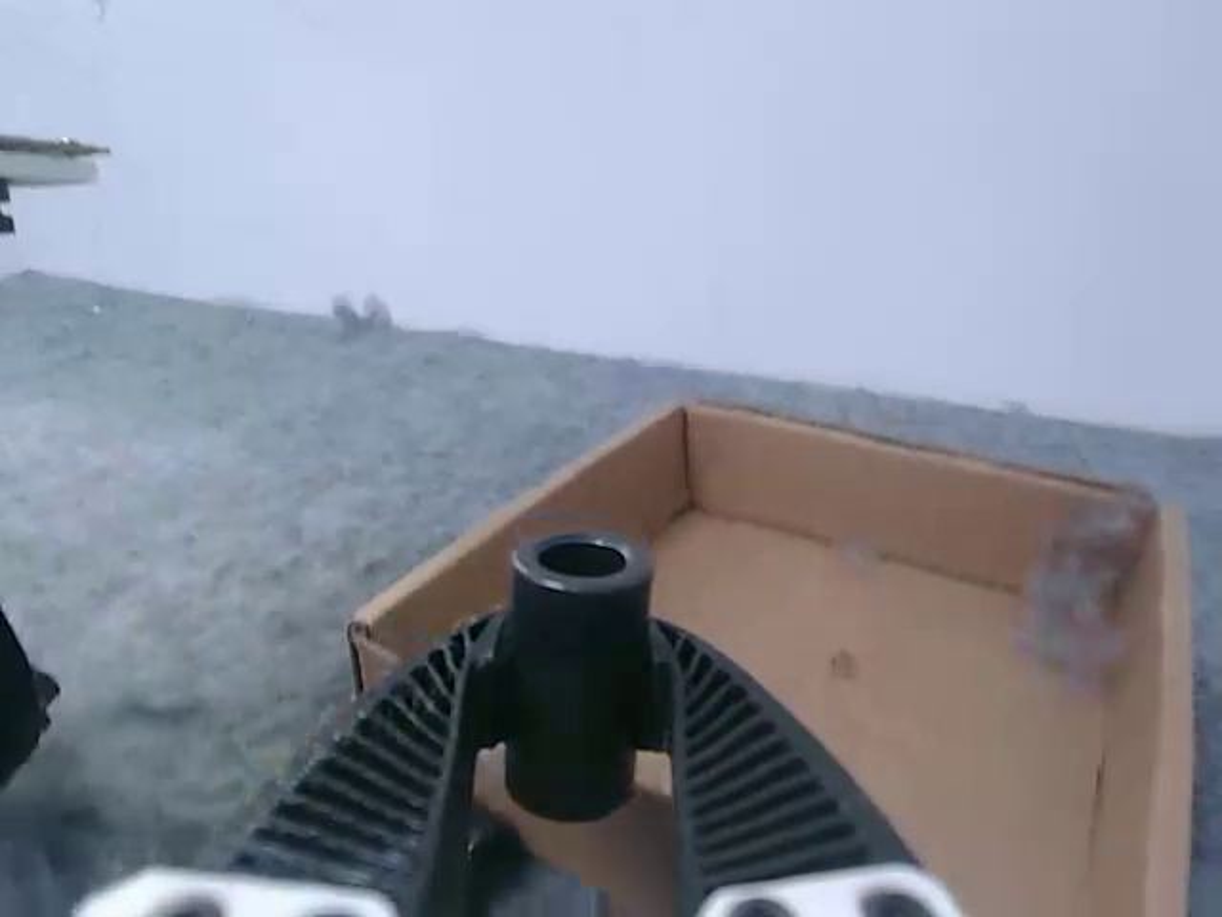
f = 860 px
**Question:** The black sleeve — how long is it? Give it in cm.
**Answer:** 3.8 cm

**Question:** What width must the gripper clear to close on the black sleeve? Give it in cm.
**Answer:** 2.1 cm

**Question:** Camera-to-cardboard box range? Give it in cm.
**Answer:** 27.0 cm

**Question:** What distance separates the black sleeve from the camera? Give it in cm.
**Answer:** 10.9 cm

